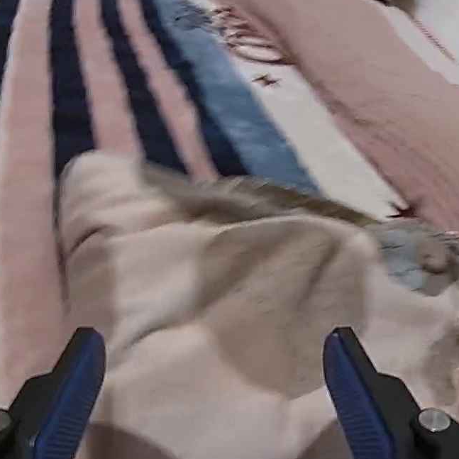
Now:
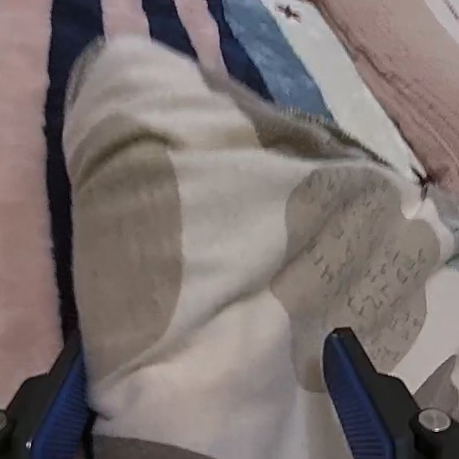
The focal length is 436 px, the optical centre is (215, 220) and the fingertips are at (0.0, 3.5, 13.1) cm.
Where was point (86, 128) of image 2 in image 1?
[66, 226]
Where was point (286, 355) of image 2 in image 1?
[230, 372]
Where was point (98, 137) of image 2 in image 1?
[72, 233]
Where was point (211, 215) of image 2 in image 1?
[138, 277]
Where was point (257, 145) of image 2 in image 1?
[181, 220]
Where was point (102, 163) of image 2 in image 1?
[75, 249]
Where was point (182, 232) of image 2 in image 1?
[115, 292]
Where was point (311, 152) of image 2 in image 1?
[232, 217]
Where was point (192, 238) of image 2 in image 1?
[123, 294]
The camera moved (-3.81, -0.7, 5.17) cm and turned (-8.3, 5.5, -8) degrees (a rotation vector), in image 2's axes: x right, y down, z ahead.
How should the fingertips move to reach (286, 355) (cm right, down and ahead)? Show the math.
In image 1: (230, 372)
Lens distortion: small
Corrected for the turn = (230, 372) rotated by (8.3, -5.5, 8) degrees = (172, 302)
Parallax in x = 172 - 286 = -114 px
Pixels from centre = 172 - 215 = -43 px
Depth = (focal length · move right - pixels from centre · move ahead) / parallax = (436 · (-3.81) - (-43) · 5.17) / (-114) = (-1661.16 - (-222.31)) / (-114) = -1438.85 / (-114) = 12.6 cm
Right of the camera ≈ 2.1 cm
Down from the camera ≈ 4.1 cm
Offset = (right, down, depth) - fingertips = (2.1, 4.1, 12.6) - (0.0, 3.5, 13.1) = (2.1, 0.6, -0.5) cm
If I closed now, would that point be between the fingertips? maybe
